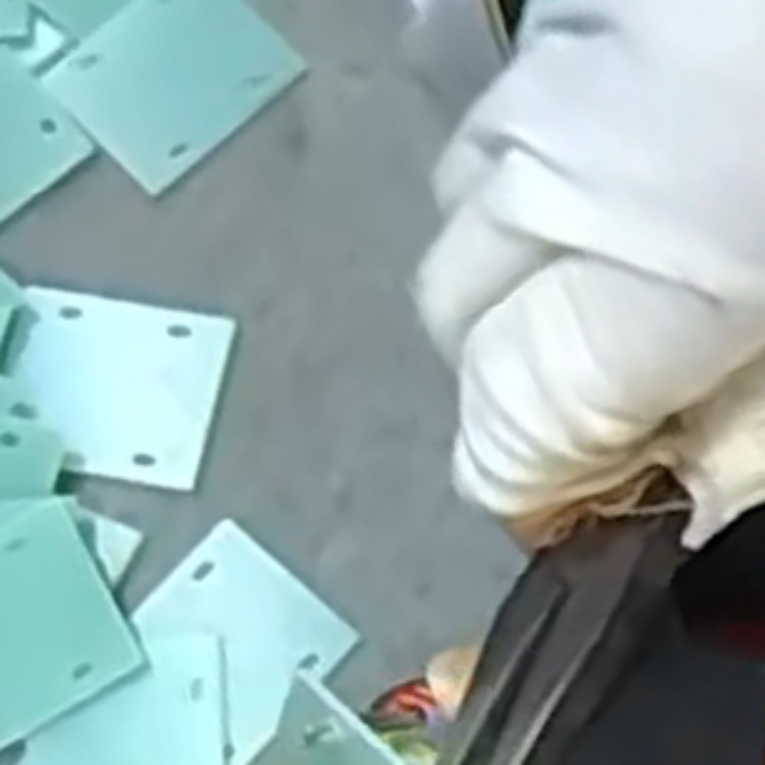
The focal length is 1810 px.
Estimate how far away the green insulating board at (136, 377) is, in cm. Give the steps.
Edges: (5, 369), (219, 405)
True size ≈ 3.4 cm
Size in pixels = √((219 − 5)² + (405 − 369)²) = 217 px
Depth = focal length × true size / size in pixels = 1810 × 3.4 / 217 = 28.4 cm
